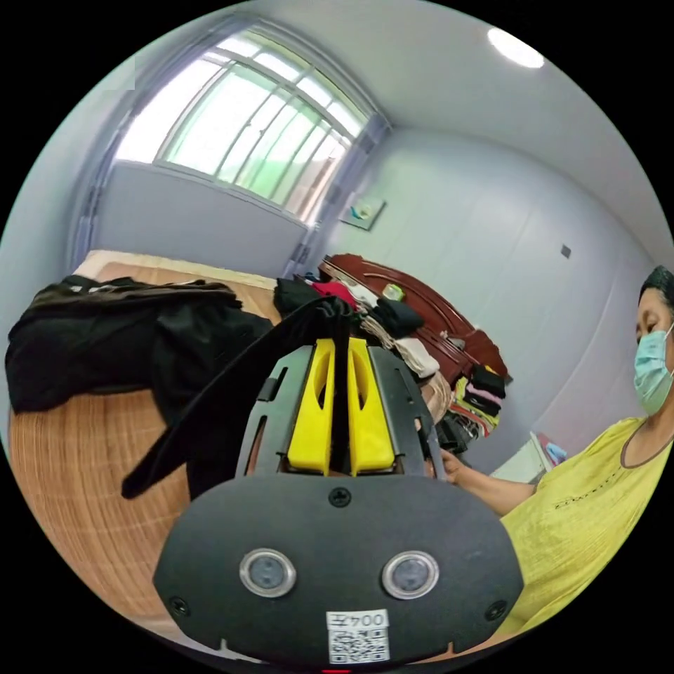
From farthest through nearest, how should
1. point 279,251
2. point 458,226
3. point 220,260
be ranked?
point 279,251, point 220,260, point 458,226

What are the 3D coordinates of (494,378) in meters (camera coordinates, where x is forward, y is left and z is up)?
(1.202, -1.157, -0.268)

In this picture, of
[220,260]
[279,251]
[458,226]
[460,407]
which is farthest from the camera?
[279,251]

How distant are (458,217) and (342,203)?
1538 millimetres

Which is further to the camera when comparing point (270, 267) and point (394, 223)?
point (270, 267)

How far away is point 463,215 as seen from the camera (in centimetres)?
149.1

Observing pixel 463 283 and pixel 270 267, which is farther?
pixel 270 267

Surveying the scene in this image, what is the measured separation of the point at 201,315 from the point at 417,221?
216.3cm

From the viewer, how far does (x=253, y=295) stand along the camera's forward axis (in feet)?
4.09

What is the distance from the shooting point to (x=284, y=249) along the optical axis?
7.817ft

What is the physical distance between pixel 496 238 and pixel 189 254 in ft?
9.94

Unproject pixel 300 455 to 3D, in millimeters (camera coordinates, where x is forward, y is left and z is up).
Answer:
(61, 13, -39)

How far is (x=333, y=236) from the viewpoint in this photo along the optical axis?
8.177 ft

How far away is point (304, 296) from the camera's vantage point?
123.3 cm

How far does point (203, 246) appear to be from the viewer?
1678 millimetres

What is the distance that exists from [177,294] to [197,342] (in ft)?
0.65

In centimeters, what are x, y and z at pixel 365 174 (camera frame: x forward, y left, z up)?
(212.8, -35.6, 229.3)

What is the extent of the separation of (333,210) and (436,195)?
134.9 centimetres

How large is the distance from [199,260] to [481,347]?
9.511 ft

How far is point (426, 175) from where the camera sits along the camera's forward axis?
1664 millimetres

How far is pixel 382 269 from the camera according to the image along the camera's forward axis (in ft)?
6.71

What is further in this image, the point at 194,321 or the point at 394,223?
the point at 394,223

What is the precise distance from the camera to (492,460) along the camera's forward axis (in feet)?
4.49
